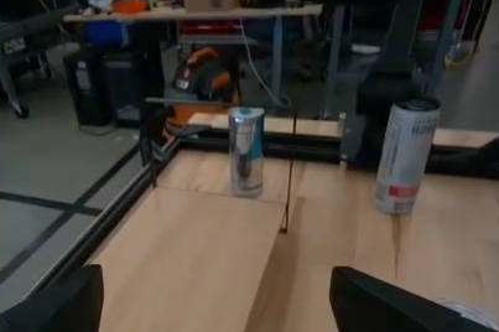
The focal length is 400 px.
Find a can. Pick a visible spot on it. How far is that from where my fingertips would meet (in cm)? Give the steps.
Where the fingertips would meet: pixel (227, 288), depth ≈ 11.0 cm
Can: pixel (415, 114), depth ≈ 49.5 cm
Ahead = object depth - fingertip depth = 49.5 - 11.0 = 38.5 cm
Right of the fingertips ≈ 27.0 cm
Down from the fingertips ≈ -14.8 cm
Distance = sqrt(ahead^2 + right^2 + down^2) = sqrt(38.5^2 + 27.0^2 + (-14.8)^2) = 49.3 cm
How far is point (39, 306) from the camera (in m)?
0.076
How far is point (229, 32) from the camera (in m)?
3.306
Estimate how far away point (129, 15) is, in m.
3.022
